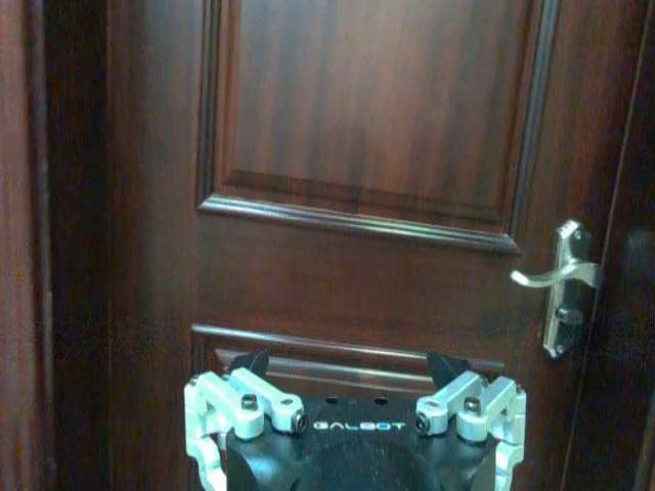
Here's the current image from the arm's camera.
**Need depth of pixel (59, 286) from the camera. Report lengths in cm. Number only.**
37.4

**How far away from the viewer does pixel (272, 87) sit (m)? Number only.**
0.431

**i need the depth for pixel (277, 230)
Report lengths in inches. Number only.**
17.7

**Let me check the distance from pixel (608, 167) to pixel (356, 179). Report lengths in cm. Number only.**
34.3

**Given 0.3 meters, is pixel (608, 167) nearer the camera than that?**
no

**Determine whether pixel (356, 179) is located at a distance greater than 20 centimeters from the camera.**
yes

